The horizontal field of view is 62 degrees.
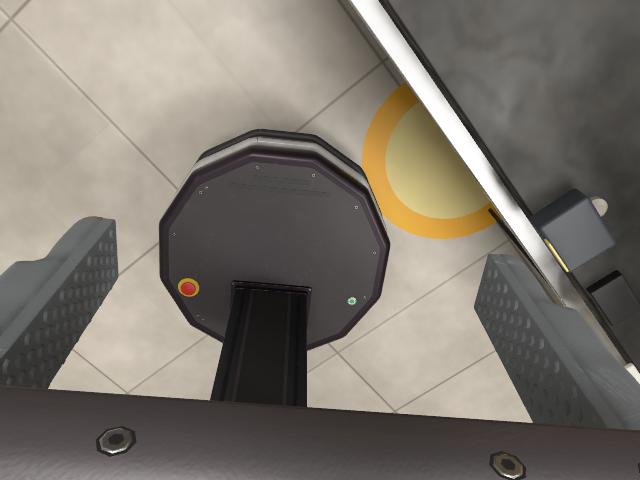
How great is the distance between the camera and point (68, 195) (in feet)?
4.533

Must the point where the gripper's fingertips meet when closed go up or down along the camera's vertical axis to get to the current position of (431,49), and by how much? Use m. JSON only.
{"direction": "up", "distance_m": 0.162}

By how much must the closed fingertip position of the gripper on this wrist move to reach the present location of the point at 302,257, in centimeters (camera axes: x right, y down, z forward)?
(-3.4, 3.1, 102.0)

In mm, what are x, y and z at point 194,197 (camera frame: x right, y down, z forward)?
(-262, -89, 1117)

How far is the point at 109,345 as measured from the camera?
1585mm

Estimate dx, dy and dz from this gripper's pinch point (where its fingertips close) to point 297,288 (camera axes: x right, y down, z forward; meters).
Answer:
(-0.046, 0.102, 1.045)

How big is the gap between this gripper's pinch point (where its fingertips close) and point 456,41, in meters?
0.336

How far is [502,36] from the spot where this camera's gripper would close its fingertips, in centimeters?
35.1

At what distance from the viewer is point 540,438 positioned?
7.5 centimetres

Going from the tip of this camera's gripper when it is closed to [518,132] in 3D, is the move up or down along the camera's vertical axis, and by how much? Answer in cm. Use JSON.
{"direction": "up", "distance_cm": 10.1}

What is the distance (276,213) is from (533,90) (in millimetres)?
743

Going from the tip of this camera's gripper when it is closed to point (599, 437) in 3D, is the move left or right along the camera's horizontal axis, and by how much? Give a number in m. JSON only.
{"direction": "right", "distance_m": 0.045}

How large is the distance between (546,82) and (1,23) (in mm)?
1233

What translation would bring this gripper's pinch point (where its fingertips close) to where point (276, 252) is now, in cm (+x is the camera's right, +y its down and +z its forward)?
(-9.1, 2.0, 101.3)

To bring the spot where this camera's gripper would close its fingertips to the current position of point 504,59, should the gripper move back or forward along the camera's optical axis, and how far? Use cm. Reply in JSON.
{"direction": "forward", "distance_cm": 27.4}

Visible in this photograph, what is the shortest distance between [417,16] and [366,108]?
35.31 inches

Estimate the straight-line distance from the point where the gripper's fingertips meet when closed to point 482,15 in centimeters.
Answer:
34.5

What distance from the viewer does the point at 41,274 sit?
0.400 feet

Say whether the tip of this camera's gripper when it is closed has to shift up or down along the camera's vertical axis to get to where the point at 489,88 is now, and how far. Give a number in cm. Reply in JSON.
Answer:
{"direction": "up", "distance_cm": 13.4}

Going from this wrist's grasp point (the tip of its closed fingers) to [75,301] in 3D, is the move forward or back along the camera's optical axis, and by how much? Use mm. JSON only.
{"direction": "back", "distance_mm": 33}
